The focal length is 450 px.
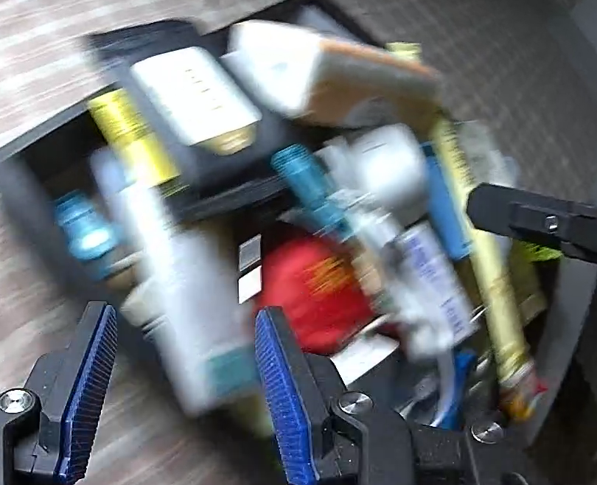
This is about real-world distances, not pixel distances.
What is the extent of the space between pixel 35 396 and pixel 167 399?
0.168 meters

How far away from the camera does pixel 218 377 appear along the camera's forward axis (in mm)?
183

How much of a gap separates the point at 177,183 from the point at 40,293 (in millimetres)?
98

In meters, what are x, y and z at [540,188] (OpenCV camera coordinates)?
(0.317, -0.058, 0.525)

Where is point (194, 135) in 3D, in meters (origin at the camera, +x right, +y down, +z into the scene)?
(-0.049, -0.052, 0.211)

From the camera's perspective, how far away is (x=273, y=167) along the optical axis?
220 mm

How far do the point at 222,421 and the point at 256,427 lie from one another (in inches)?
1.65

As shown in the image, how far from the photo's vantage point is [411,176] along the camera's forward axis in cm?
23.9

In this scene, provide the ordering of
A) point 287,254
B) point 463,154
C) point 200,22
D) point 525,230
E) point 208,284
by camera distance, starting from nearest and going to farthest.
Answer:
point 525,230 < point 208,284 < point 287,254 < point 463,154 < point 200,22

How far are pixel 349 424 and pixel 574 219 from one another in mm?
131

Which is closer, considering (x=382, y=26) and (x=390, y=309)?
(x=390, y=309)

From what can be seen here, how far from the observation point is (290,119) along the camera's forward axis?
0.233 m

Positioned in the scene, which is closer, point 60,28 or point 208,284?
point 208,284

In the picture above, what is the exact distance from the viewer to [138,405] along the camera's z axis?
8.62 inches

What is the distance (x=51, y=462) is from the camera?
6.2cm

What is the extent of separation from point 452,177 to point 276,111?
0.121 m

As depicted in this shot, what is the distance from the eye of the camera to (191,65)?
0.234 meters

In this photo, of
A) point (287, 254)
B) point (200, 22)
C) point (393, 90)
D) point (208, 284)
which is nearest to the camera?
point (208, 284)

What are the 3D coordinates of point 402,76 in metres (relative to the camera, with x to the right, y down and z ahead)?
(0.064, -0.093, 0.249)

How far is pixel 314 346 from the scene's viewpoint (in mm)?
206

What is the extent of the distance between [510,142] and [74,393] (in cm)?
56.4

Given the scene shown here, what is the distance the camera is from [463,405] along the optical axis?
0.234 metres

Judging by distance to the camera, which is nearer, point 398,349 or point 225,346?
point 225,346
